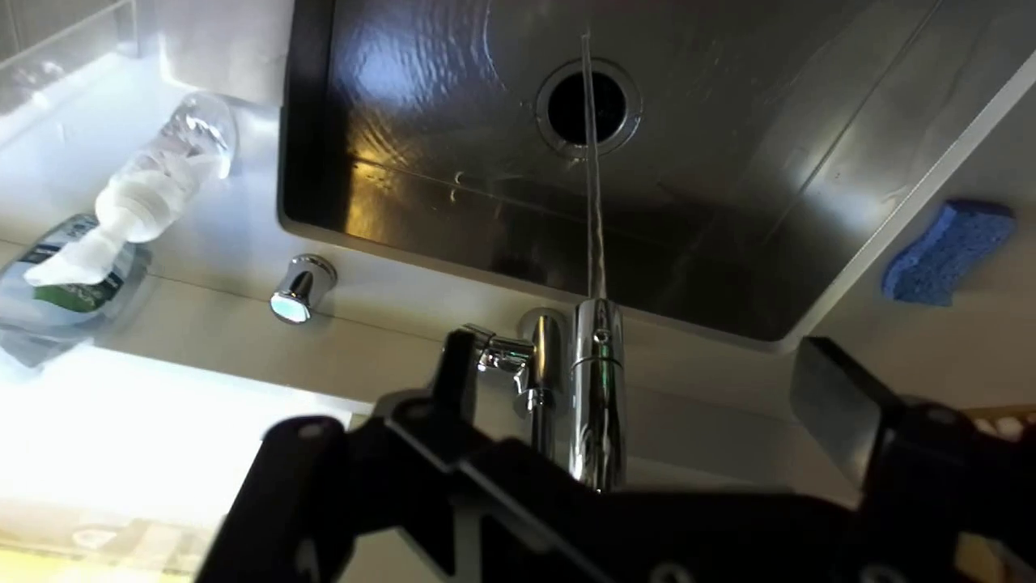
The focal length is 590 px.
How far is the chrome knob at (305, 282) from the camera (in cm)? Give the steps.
Real span ≈ 7.1 cm
Edges: (279, 317), (324, 258)
Span in the image = √((324 − 279)² + (317 − 258)²) = 74 px
Depth = focal length × real span ÷ span in the image = 590 × 7.1 ÷ 74 = 56.6 cm
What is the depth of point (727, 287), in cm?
75.7
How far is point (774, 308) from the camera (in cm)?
71.8
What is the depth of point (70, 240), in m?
0.510
